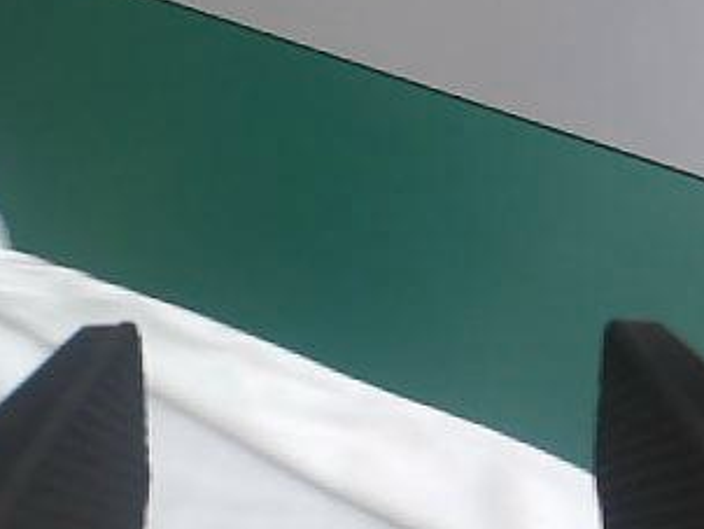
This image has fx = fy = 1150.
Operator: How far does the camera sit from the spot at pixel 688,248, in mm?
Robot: 527 mm
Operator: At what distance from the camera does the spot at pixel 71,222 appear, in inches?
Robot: 22.4 in
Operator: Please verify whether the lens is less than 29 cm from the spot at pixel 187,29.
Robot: No
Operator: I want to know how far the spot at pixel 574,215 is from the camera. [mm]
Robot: 543 mm
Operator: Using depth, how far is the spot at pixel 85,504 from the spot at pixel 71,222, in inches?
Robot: 19.0 in
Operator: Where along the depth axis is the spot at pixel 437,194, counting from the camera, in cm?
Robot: 55.7 cm
